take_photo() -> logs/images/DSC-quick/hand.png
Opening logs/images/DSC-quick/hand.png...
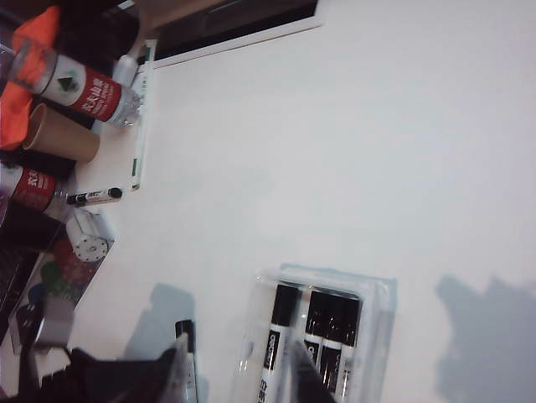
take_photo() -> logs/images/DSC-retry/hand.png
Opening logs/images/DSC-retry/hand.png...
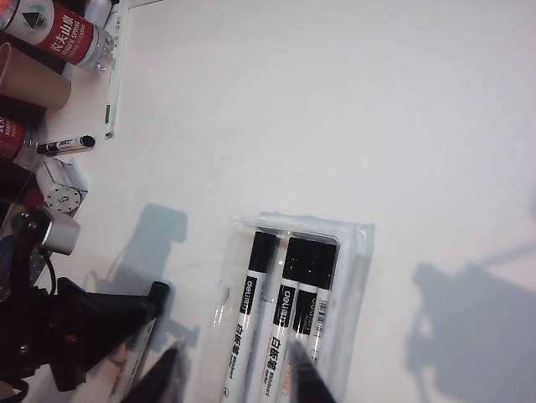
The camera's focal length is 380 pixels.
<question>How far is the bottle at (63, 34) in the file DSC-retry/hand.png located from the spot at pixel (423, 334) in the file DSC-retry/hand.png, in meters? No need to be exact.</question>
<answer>Close to 0.53 m.</answer>
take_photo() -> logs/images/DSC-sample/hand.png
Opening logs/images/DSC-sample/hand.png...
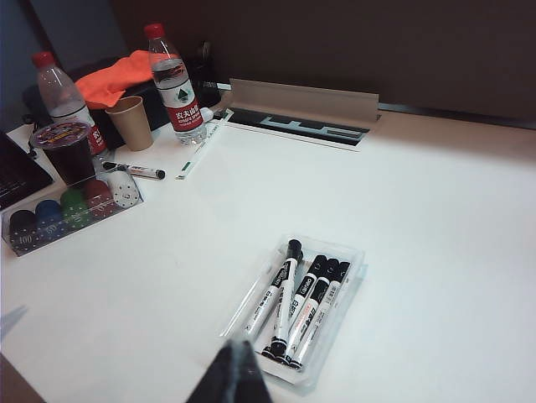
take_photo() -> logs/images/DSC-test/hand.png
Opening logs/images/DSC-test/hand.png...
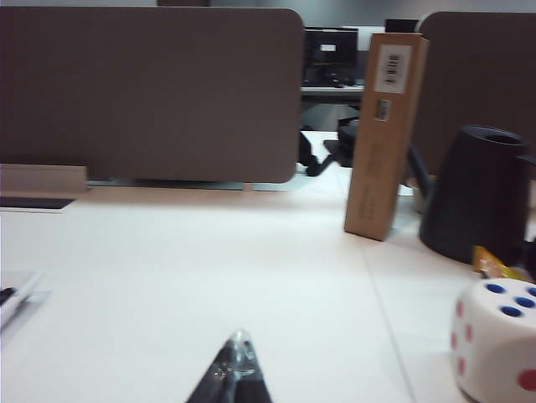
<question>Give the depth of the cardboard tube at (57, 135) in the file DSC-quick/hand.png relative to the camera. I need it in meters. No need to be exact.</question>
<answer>Its depth is about 0.59 m.</answer>
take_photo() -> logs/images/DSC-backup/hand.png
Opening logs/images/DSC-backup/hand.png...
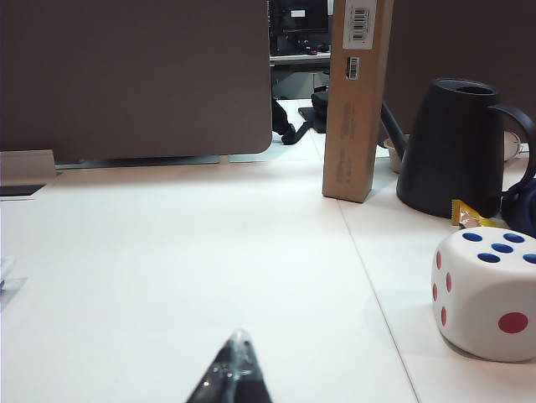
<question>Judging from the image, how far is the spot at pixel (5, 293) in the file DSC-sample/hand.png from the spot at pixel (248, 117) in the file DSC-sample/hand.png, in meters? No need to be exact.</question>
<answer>Around 0.55 m, point to point.</answer>
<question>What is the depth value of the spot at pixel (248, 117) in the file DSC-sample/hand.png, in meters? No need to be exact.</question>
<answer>I'd say 0.85 m.</answer>
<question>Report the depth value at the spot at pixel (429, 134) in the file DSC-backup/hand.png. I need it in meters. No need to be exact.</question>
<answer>Looks like 0.54 m.</answer>
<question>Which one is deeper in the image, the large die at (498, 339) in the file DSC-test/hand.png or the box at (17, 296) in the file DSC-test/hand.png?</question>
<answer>I think the box.</answer>
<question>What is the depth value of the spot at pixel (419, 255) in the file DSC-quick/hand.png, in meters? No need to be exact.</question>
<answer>Its depth is about 0.26 m.</answer>
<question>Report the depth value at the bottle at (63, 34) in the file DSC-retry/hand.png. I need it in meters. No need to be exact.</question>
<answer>That's 0.49 m.</answer>
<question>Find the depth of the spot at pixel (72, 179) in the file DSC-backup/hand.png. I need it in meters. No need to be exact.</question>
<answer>Depth: 0.73 m.</answer>
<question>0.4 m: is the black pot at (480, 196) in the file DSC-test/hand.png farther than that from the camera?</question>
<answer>yes</answer>
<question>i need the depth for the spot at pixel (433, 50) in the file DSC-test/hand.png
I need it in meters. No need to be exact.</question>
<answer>About 0.67 m.</answer>
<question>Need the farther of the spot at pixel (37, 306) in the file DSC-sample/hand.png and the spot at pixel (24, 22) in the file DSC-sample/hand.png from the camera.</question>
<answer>Looks like the spot at pixel (24, 22) in the file DSC-sample/hand.png.</answer>
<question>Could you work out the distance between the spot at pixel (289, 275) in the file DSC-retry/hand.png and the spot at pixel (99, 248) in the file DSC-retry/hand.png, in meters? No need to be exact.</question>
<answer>Looks like 0.29 m.</answer>
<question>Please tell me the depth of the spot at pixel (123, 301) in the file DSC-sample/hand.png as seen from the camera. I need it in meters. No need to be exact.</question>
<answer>Roughly 0.49 m.</answer>
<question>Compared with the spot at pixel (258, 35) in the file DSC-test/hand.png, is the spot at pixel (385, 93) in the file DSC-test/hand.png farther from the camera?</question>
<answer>no</answer>
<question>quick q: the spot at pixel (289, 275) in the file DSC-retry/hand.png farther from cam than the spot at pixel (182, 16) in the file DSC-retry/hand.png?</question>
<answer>no</answer>
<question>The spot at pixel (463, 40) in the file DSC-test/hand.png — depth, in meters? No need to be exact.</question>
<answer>0.66 m, roughly.</answer>
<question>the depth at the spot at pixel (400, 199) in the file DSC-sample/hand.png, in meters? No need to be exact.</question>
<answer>About 0.55 m.</answer>
